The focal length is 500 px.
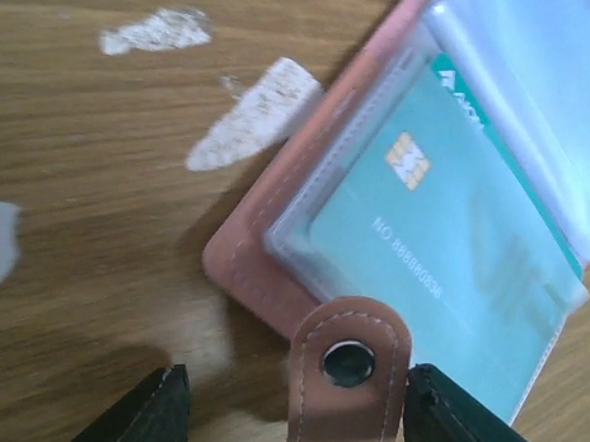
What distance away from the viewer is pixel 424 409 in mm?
84

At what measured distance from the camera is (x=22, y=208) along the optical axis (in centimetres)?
8.1

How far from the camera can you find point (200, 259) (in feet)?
0.319

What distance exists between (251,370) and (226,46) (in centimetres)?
6.6

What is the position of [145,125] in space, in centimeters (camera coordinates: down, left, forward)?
(-1.7, 2.7, 8.9)

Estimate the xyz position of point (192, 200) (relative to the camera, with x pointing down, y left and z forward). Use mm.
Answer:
(-4, 20, 95)

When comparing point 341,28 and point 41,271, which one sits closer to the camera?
point 41,271

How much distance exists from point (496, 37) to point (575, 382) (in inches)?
4.71

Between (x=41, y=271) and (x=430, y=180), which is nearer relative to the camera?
(x=41, y=271)

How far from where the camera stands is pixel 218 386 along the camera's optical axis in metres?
0.102

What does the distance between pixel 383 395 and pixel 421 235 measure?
3.6cm

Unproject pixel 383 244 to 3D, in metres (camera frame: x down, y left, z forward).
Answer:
(0.005, -0.019, 0.105)

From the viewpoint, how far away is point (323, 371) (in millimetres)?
90

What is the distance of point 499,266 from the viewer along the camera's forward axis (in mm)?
125

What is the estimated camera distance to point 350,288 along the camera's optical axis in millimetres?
103

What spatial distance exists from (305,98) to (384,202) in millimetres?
27

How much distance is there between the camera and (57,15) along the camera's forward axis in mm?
80

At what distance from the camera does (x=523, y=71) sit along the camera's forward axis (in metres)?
0.123

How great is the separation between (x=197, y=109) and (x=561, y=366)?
0.470 ft
